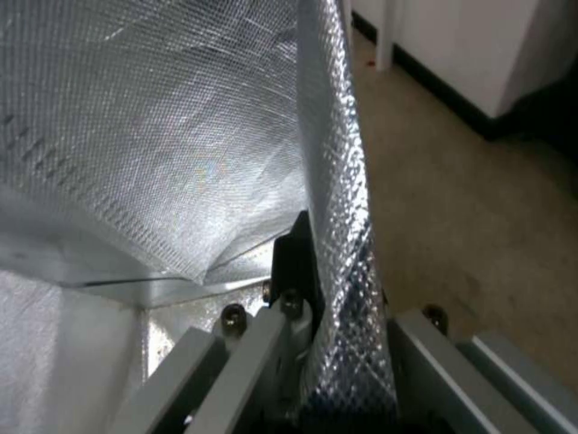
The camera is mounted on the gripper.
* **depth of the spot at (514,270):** 64.2 centimeters
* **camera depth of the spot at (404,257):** 66.5 centimeters
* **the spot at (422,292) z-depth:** 61.4 centimeters
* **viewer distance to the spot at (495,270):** 64.2 centimeters
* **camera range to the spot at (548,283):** 62.4 centimeters
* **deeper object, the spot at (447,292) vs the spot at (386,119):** The spot at (386,119)
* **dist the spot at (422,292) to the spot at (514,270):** 22.2 centimeters
